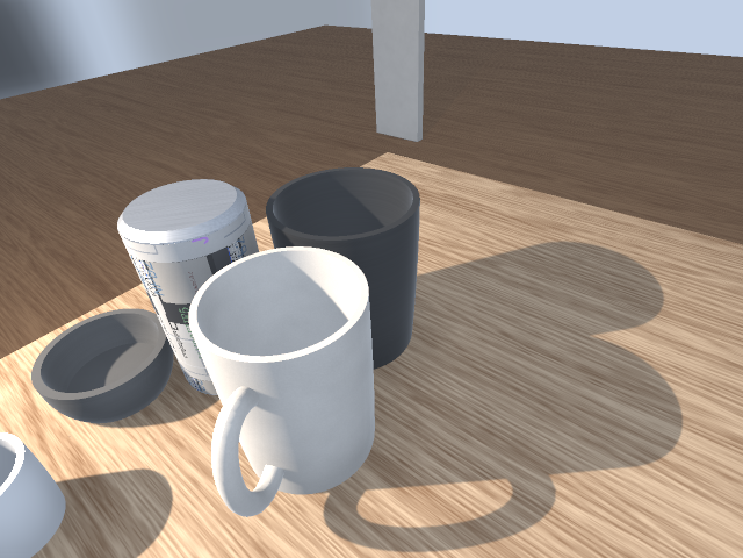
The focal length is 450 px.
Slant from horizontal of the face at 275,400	89 deg
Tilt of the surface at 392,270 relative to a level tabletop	89 deg
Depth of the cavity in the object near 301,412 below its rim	96 millimetres
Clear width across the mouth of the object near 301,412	72 millimetres
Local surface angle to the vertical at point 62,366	9 deg
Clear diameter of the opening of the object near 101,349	67 millimetres
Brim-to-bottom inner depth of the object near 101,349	25 millimetres
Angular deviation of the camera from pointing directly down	53 deg
